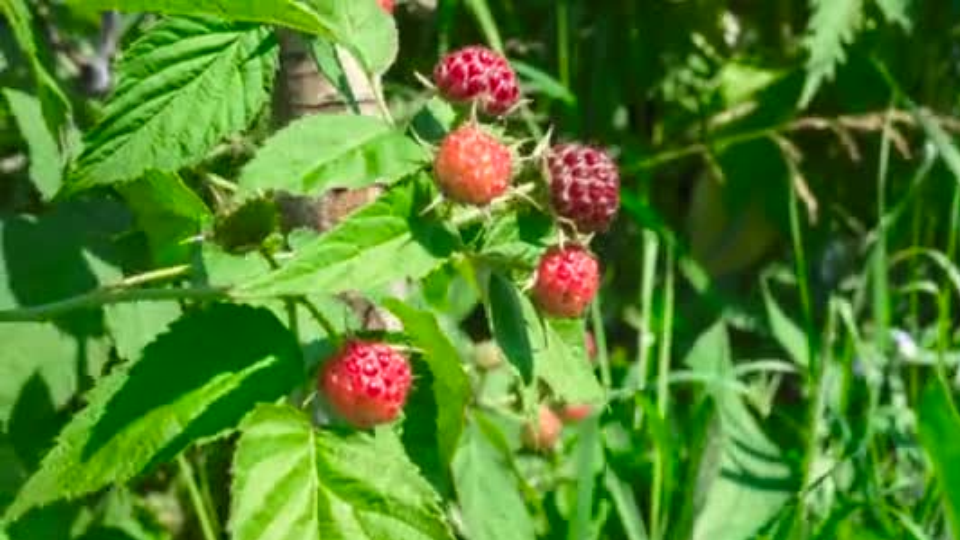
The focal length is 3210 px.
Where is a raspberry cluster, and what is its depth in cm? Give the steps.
Location: (486, 185)
Edge pixels: (392, 419), (515, 73)
Apparent size = sqrt((515 - 392)^2 + (419 - 73)^2) = 367 px
Real size ≈ 5.4 cm
Depth = focal length * real size / apparent size = 3210 * 5.4 / 367 = 47.2 cm
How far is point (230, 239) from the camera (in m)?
0.499
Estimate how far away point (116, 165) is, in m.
0.483
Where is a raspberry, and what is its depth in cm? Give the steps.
Location: (367, 383)
Edge pixels: (322, 371), (406, 392)
Apparent size = sqrt((406 - 322)^2 + (392 - 371)^2) = 87 px
Real size ≈ 1.3 cm
Depth = focal length * real size / apparent size = 3210 * 1.3 / 87 = 48.0 cm
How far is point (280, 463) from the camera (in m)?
0.478
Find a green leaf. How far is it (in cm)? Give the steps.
Location: (367, 250)
Edge pixels: (240, 297), (435, 221)
Apparent size = sqrt((435 - 240)^2 + (297 - 221)^2) = 209 px
Real size ≈ 3.0 cm
Depth = focal length * real size / apparent size = 3210 * 3.0 / 209 = 46.1 cm
